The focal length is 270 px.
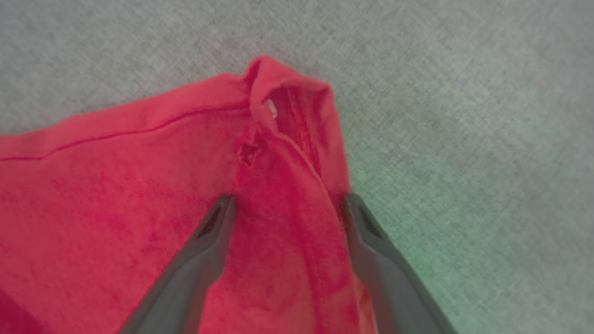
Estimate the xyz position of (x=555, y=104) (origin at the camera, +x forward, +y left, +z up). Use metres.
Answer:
(0.096, -0.094, 0.022)

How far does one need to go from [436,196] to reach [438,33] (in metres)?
0.06

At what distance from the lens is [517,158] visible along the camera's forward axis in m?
0.10

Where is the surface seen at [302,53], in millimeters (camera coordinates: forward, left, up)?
(88, -2, 38)

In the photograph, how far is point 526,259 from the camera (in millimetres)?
102

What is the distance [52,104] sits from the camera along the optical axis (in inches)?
3.41

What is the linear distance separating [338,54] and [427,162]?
0.05 metres

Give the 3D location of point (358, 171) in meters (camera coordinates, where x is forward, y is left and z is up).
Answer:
(0.093, -0.021, -0.001)

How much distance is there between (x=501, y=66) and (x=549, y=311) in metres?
0.10

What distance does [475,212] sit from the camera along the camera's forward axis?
9.8 centimetres

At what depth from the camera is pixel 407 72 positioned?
0.301 ft

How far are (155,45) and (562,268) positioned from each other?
0.17 meters

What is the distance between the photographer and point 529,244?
10.1 centimetres

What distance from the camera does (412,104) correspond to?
9.3 centimetres

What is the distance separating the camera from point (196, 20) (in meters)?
0.08

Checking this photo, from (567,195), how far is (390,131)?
0.07 m

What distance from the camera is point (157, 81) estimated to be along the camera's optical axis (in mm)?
86

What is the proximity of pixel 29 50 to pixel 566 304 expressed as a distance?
0.22 metres
